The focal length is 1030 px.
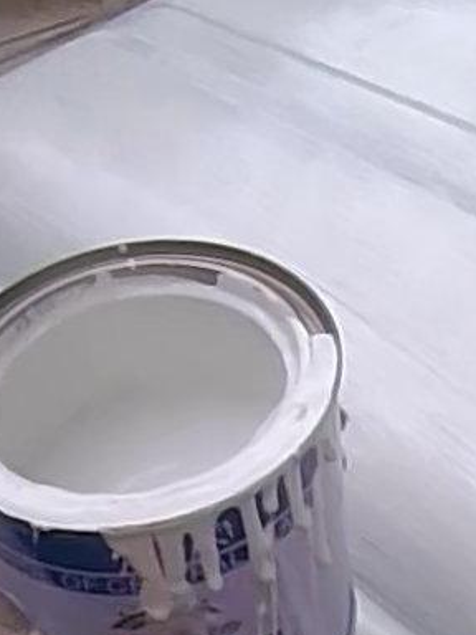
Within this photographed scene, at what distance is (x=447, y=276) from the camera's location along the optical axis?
1.414 feet

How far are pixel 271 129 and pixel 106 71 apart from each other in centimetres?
12.0

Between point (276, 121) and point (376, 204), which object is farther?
point (276, 121)

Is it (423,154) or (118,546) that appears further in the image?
(423,154)

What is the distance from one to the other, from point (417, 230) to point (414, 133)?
0.225 ft

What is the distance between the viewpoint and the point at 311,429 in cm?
21.0

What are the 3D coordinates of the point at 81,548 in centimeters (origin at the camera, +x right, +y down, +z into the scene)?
(-3.0, 4.4, 20.2)

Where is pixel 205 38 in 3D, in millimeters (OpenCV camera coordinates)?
(-19, -162, 586)

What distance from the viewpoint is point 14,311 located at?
25.1 centimetres

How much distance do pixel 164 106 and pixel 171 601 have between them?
1.227ft

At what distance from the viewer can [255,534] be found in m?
0.210

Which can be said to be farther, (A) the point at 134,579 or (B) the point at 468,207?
(B) the point at 468,207

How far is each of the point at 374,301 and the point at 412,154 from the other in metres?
0.095

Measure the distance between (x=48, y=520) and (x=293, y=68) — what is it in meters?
0.404

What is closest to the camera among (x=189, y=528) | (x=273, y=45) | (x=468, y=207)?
(x=189, y=528)

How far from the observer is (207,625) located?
220 millimetres

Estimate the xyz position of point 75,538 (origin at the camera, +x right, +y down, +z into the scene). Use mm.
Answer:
(-31, 42, 200)

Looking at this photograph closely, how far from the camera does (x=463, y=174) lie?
46.8 cm

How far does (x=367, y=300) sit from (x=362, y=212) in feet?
0.183

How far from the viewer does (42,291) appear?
255 mm

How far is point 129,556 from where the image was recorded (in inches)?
7.93

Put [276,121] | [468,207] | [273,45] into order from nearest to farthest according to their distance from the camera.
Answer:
1. [468,207]
2. [276,121]
3. [273,45]

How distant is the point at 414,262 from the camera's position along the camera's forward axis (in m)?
0.441
